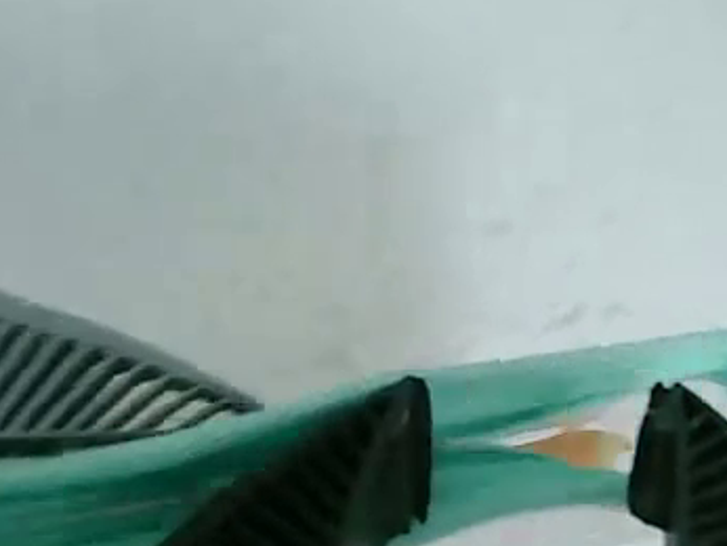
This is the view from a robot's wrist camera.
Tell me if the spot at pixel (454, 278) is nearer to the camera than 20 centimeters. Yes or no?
no
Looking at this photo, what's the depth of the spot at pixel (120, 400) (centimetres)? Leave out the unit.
14.5
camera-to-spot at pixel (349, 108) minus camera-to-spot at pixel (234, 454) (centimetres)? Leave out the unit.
17.8
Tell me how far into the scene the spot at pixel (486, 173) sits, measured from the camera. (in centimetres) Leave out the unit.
32.7
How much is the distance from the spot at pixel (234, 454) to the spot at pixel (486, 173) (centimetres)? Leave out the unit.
19.9
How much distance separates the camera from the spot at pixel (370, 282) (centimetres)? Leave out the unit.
31.6
